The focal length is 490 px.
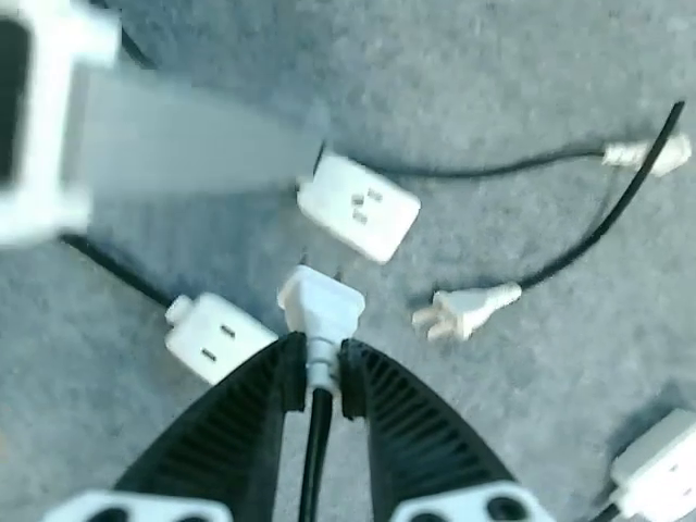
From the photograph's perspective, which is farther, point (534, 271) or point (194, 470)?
point (534, 271)

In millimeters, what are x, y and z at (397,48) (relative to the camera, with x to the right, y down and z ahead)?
(18, -108, 248)

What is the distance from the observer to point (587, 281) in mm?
247

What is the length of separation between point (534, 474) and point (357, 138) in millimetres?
179

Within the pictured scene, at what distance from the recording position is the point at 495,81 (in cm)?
25.4

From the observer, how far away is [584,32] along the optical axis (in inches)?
10.40

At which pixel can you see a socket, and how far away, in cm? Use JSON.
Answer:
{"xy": [359, 208], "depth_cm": 20.8}

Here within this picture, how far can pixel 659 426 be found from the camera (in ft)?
0.762

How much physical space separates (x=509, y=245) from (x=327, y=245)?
0.090 metres

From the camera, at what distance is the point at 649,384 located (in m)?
0.245

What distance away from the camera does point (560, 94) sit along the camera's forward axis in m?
0.258

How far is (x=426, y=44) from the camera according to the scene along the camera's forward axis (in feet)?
0.823

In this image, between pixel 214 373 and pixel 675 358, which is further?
pixel 675 358

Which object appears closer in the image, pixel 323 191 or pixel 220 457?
pixel 220 457

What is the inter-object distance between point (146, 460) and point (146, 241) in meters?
0.150

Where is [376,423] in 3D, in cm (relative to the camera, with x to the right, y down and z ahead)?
(0.3, 3.3, 10.1)

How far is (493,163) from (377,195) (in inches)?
2.90

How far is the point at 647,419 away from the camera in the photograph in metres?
0.242
